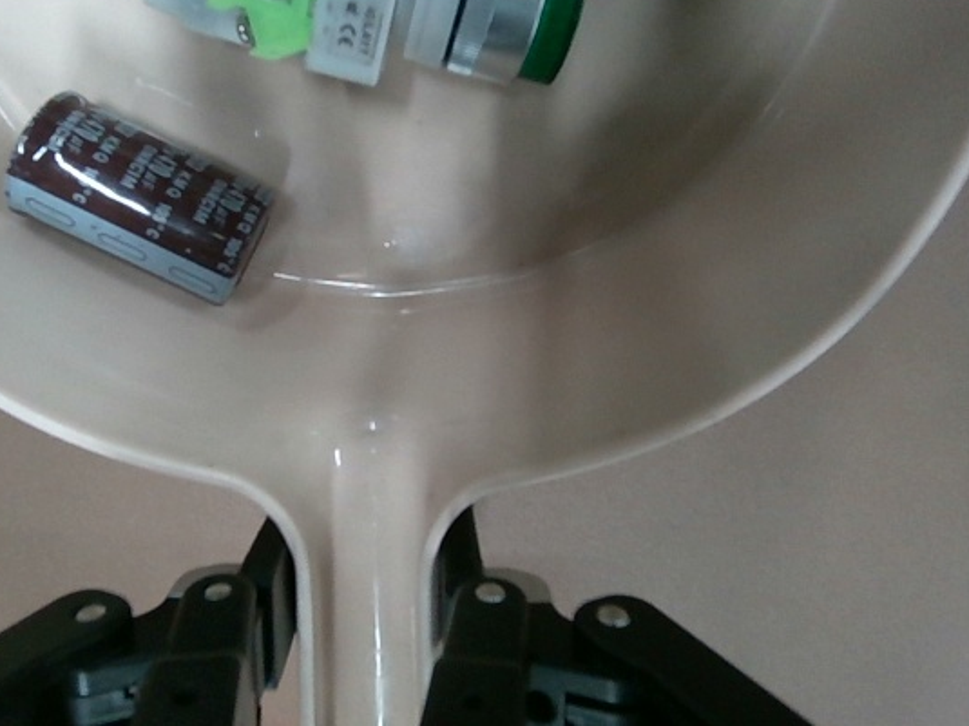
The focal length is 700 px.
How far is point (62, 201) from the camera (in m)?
0.16
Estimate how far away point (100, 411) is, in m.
0.14
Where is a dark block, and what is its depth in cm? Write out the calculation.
Position in the image: (138, 198)
Endpoints: (19, 139), (253, 249)
Size in the image = √((253 − 19)² + (249 − 139)²) = 259 px
True size ≈ 5.7 cm
Distance = focal length × true size / size in the image = 700 × 5.7 / 259 = 15.4 cm
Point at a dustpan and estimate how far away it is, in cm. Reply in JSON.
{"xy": [607, 308], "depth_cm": 16.6}
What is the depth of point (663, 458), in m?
0.21
